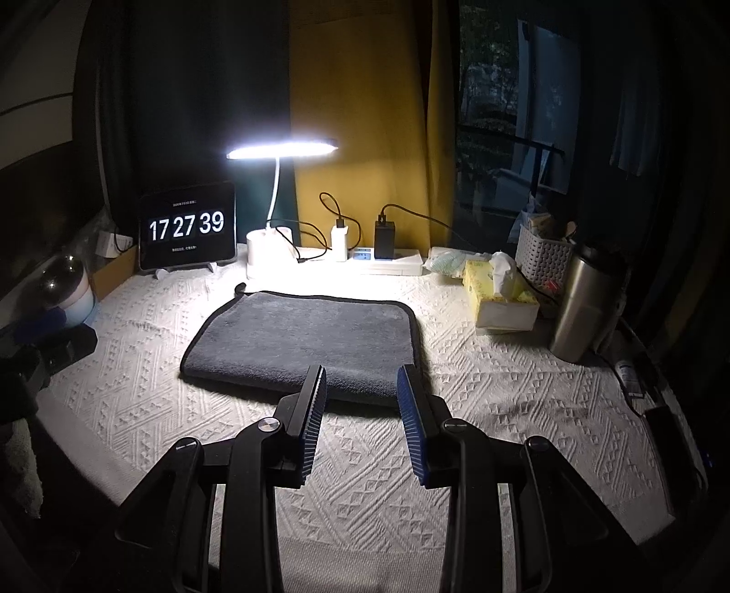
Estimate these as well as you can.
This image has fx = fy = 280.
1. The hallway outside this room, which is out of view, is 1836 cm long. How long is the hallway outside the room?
The hallway is 1836 cm long.
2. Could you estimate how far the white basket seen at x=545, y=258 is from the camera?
It's 17.5 in away.
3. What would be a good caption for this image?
A robot gripper faces a folded cloth on a lamplit table in a dim room.
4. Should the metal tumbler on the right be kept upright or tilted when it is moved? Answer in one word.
Upright
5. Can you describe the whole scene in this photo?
A robot gripper with two dark jaws reaches over a table covered with a pale patterned cloth, where a dark grey towel lies folded. Behind it are a lit lamp, a screen showing a clock, and a power strip with chargers plugged in, with a tissue box and a metal tumbler to the right. The room around the table is dark, with curtains and a window at the back.
